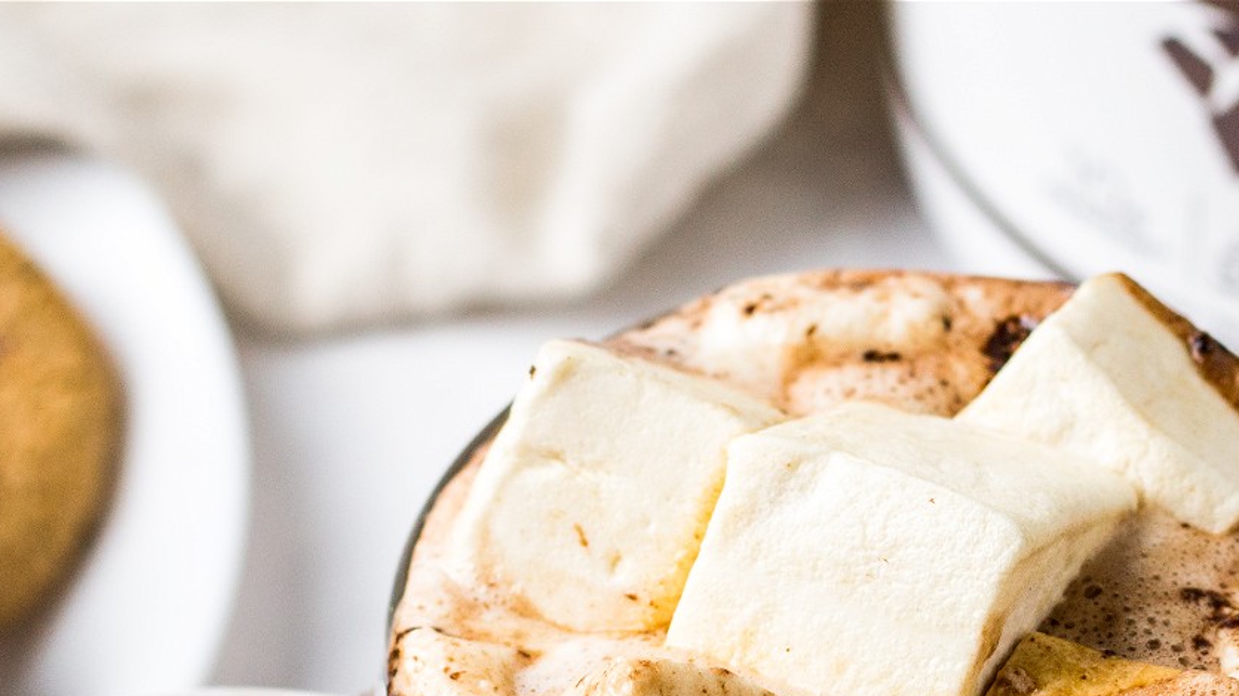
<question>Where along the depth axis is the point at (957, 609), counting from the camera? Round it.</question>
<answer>29 cm.</answer>
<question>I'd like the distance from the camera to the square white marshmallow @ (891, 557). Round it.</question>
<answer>29 cm.</answer>
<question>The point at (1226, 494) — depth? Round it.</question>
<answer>31 cm.</answer>
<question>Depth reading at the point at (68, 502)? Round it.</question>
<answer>46 cm.</answer>
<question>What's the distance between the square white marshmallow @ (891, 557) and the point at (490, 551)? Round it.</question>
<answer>4 cm.</answer>
